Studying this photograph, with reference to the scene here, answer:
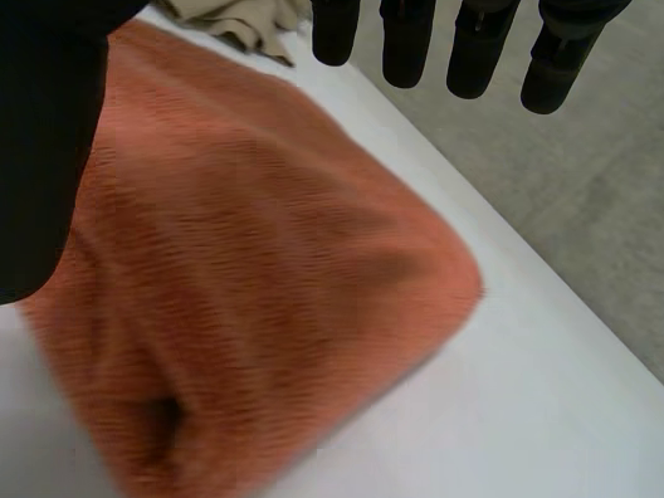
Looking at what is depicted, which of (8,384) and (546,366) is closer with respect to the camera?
(8,384)

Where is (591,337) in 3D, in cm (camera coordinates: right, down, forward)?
(27.5, 9.4, 53.0)

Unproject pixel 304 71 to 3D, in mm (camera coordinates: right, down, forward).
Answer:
(-31, -201, 564)

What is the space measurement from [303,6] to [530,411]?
0.62m

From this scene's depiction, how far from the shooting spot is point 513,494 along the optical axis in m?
0.23

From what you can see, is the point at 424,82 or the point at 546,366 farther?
the point at 424,82

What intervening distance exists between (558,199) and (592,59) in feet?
0.58

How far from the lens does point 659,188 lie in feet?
1.97

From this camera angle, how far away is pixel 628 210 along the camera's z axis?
0.62 meters

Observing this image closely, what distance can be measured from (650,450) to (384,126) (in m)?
0.43

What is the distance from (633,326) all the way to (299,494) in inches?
23.37

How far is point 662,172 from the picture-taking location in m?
0.60

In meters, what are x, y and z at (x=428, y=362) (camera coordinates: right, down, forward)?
(0.051, 0.061, 0.264)

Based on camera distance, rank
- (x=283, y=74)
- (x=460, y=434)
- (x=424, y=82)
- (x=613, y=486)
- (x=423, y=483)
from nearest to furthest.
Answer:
(x=423, y=483)
(x=460, y=434)
(x=613, y=486)
(x=283, y=74)
(x=424, y=82)

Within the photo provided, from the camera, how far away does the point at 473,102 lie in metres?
0.73

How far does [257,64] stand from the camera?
46.5 centimetres

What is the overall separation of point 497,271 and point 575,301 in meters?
0.20

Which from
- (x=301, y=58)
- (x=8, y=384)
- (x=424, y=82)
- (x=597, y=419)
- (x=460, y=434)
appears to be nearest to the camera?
(x=8, y=384)

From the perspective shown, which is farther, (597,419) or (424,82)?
(424,82)

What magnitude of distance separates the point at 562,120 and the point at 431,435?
0.57 metres

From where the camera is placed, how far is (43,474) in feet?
0.40

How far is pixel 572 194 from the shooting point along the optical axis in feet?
2.16

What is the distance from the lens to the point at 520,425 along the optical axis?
0.917ft
